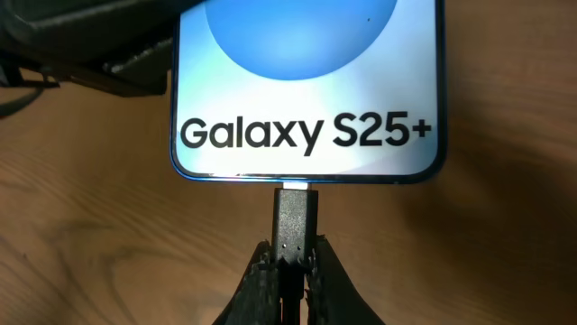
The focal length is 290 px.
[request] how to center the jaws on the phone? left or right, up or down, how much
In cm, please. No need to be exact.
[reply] right: 1 cm; up: 5 cm
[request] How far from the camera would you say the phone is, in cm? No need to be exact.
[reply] 8 cm
